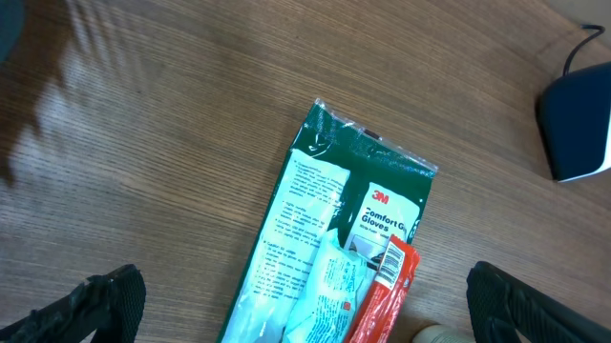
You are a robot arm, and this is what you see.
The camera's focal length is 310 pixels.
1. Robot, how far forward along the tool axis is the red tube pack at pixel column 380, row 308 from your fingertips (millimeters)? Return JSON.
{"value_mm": 82}
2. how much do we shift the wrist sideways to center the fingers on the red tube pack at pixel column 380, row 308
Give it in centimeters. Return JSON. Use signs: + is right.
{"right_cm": 5.2}
